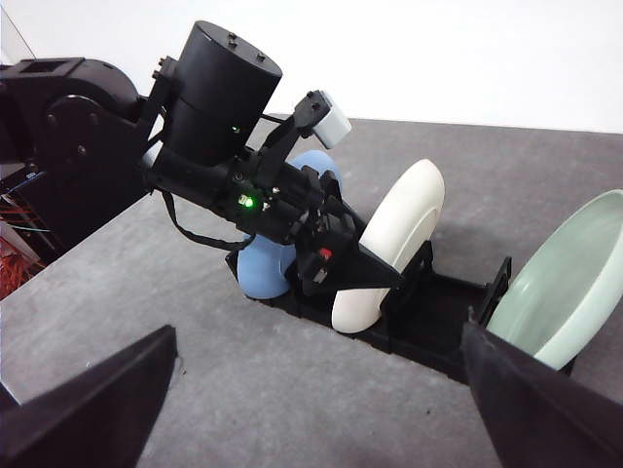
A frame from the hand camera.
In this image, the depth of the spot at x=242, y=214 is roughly 34.7 centimetres.
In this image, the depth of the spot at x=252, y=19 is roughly 95.4 centimetres.
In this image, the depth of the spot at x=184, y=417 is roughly 49.4 centimetres.
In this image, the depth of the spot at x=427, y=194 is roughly 39.0 centimetres.
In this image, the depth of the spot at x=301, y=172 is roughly 36.1 centimetres.
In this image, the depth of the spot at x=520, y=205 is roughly 60.3 centimetres.
